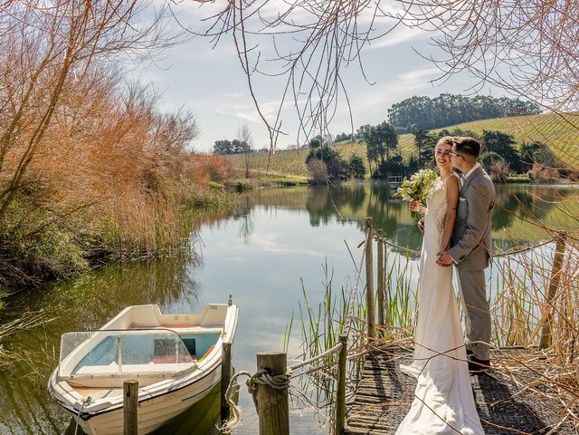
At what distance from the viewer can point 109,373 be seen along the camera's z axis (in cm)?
607

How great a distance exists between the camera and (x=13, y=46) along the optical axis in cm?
1028

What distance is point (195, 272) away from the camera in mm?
16656

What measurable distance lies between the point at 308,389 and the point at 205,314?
2.90m

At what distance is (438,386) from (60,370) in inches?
156

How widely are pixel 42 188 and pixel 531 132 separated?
11562 millimetres

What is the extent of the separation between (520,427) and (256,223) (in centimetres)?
2587

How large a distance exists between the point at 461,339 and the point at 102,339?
3.91 metres

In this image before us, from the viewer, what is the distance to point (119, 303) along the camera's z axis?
13.0 m

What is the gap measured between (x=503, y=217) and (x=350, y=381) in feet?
72.8

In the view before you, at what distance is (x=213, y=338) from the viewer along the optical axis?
315 inches

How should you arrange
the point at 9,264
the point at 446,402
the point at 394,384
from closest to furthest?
the point at 446,402 → the point at 394,384 → the point at 9,264

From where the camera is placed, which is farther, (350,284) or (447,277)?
(350,284)

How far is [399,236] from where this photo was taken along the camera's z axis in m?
21.7

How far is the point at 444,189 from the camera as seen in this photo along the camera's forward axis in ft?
15.5

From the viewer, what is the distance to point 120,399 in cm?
568

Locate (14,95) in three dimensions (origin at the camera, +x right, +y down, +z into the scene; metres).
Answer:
(-4.70, -2.08, 9.93)

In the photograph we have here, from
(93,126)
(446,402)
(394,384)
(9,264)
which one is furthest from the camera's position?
(93,126)

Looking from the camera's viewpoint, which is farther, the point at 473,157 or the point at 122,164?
the point at 122,164

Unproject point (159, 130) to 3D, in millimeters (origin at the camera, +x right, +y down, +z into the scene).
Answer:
(-6986, -4698, 31328)

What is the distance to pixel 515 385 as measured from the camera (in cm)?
468

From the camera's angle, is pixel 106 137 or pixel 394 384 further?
pixel 106 137

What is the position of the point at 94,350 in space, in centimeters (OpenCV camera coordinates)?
(-212, 144, 634)
